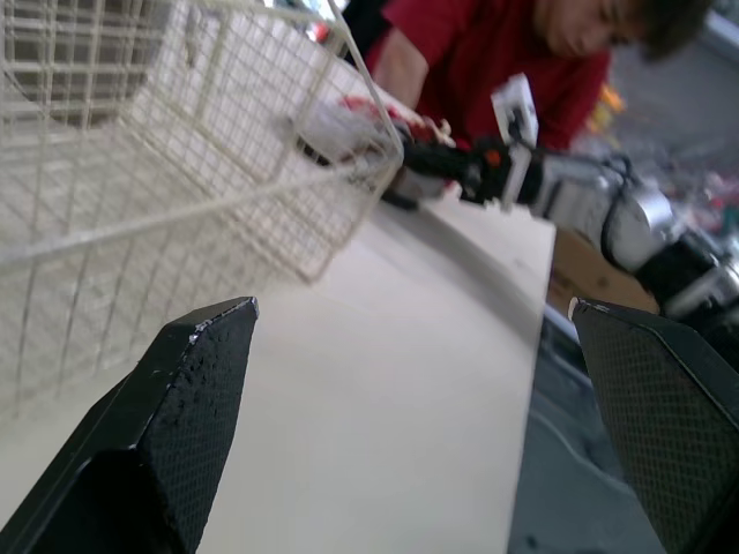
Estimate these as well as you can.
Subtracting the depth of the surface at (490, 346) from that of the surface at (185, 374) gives -28.2 centimeters.
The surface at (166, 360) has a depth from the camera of 6.6 centimeters.
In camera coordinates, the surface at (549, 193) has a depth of 39.7 centimeters.
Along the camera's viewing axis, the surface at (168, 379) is 6.3 centimeters out.
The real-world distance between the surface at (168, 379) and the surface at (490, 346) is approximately 31.0 centimeters.
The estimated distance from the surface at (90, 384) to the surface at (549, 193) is 36.3 centimeters.
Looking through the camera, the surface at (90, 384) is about 17.5 centimeters away.
